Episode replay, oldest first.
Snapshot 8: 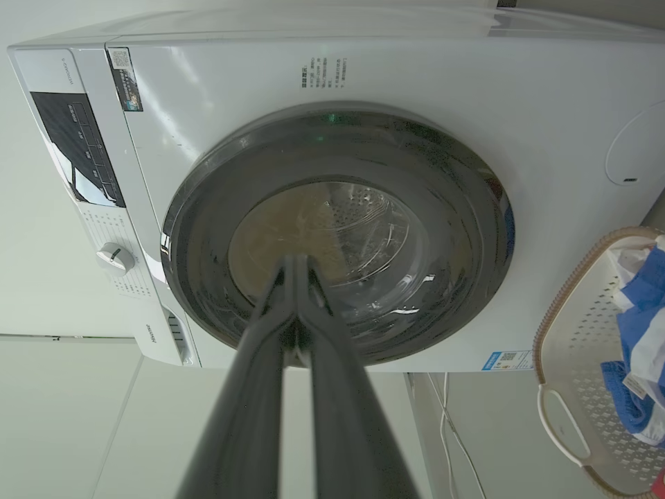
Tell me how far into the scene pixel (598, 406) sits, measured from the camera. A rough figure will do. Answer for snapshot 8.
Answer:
53 cm
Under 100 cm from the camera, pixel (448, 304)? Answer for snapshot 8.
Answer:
yes
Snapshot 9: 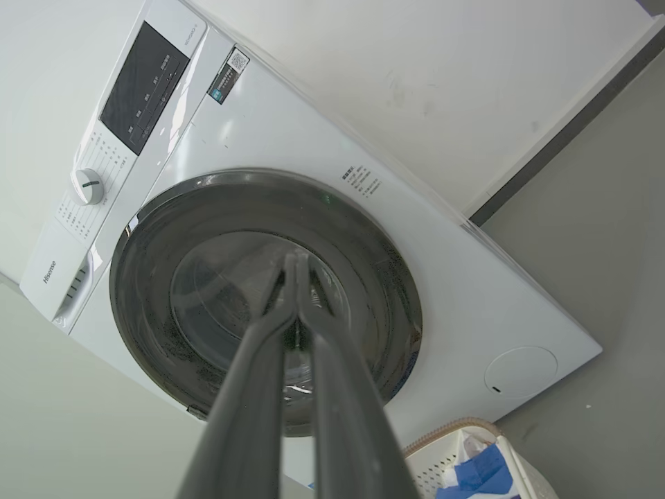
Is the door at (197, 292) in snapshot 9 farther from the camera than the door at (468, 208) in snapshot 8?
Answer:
yes
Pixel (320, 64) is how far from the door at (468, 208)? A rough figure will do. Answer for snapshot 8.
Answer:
24 cm
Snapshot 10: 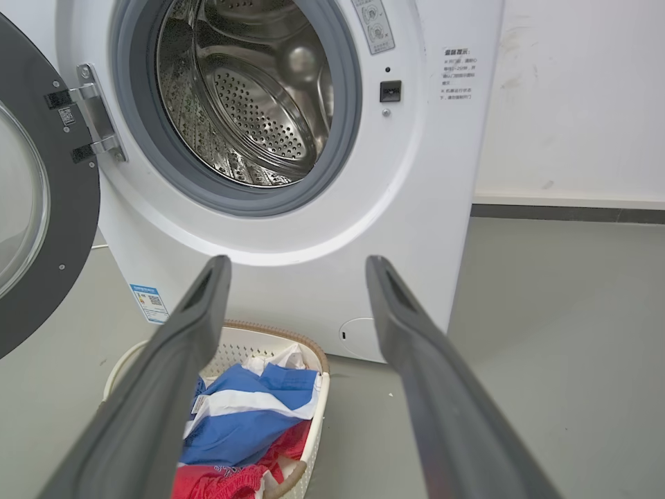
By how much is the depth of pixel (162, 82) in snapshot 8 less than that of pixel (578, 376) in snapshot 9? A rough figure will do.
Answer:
26 cm
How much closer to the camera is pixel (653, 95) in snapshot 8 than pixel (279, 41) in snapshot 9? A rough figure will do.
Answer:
52 cm
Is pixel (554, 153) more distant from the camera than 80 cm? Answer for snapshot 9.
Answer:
yes
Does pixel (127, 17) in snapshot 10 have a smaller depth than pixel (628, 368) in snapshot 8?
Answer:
yes
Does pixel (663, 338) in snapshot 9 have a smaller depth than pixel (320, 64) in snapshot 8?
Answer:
no
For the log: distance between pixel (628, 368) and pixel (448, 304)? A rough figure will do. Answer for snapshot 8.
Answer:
22 cm
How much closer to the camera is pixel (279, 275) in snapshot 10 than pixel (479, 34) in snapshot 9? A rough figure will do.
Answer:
36 cm
